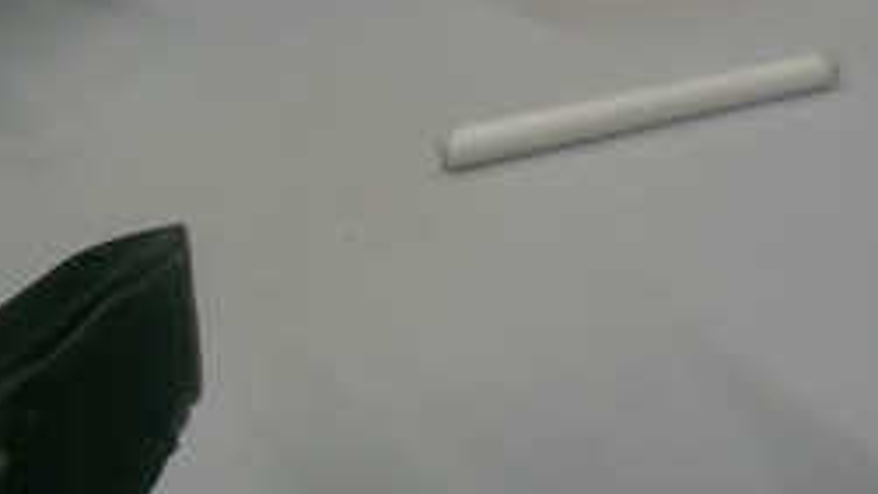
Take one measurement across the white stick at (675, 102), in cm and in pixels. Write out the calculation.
Actual size ≈ 14.8 cm
Opposite edges: (438, 153), (838, 68)
Size in the image = √((838 − 438)² + (153 − 68)²) = 409 px
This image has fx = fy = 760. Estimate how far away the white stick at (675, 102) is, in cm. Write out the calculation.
Depth = focal length × actual size / size in the image = 760 × 14.8 / 409 = 27.5 cm
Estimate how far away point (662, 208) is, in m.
0.235
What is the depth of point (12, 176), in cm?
26.9
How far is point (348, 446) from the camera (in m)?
0.178
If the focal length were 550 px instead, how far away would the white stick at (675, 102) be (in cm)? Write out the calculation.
Depth = focal length × actual size / size in the image = 550 × 14.8 / 409 = 19.9 cm
